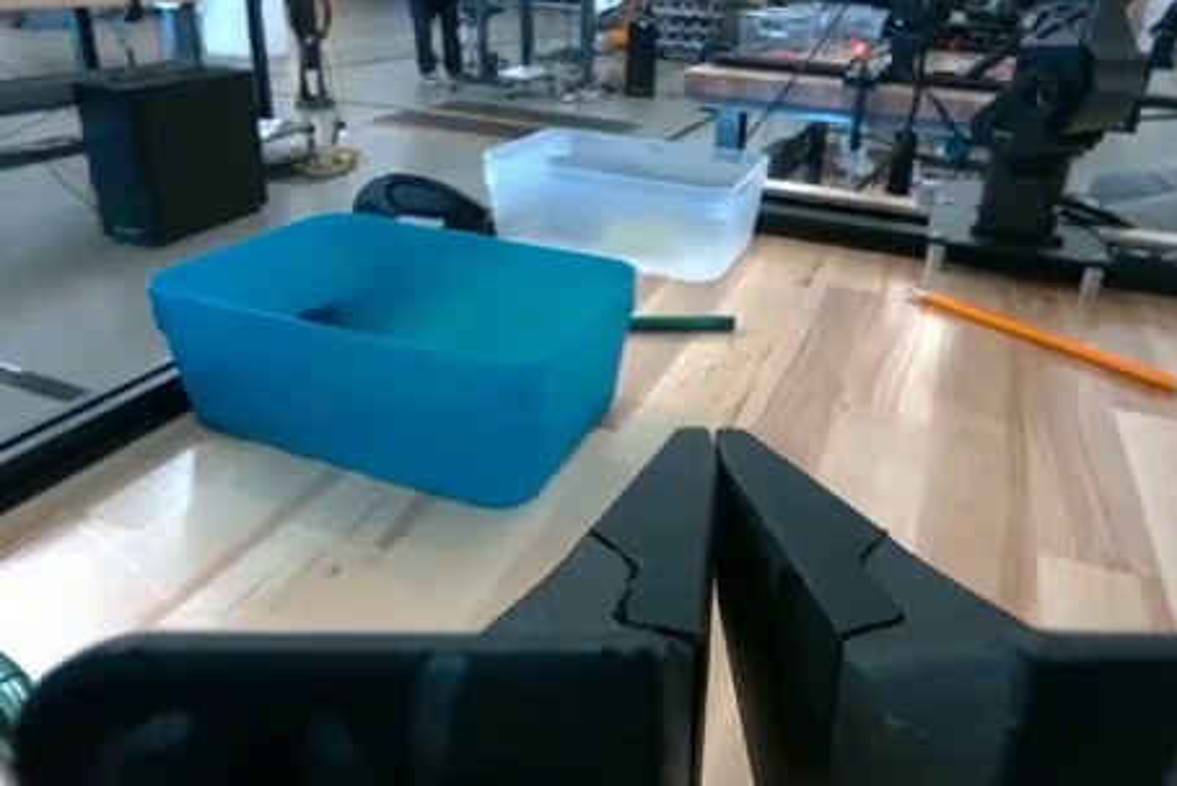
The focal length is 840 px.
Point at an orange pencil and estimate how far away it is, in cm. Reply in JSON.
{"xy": [1157, 380], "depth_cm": 45.7}
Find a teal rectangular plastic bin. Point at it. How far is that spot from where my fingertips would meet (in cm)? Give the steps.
Where the fingertips would meet: at (726, 473), depth ≈ 11.0 cm
Teal rectangular plastic bin: at (392, 346), depth ≈ 30.7 cm
Forward = object depth − fingertip depth = 30.7 − 11.0 = 19.7 cm
Right of the fingertips ≈ -10.4 cm
Down from the fingertips ≈ -1.2 cm
Straight-line distance = √(forward² + right² + down²) = √(19.7² + (-10.4)² + (-1.2)²) = 22.3 cm
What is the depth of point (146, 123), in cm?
287.6
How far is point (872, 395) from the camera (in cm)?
43.5
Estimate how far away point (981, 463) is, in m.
0.38
